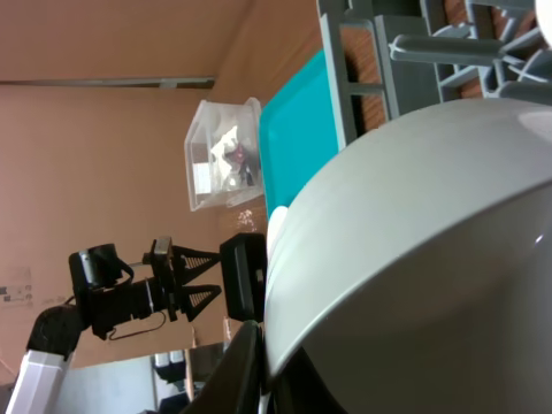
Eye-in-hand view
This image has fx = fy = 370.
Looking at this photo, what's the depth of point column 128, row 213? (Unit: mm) approximately 1059 millimeters
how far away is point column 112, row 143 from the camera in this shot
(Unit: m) approximately 1.046 meters
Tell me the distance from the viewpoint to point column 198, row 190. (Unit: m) approximately 0.928 meters
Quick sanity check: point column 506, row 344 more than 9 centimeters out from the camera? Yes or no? yes
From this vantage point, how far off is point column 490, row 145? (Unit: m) approximately 0.068 meters
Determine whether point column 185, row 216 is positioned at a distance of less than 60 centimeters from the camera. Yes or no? no
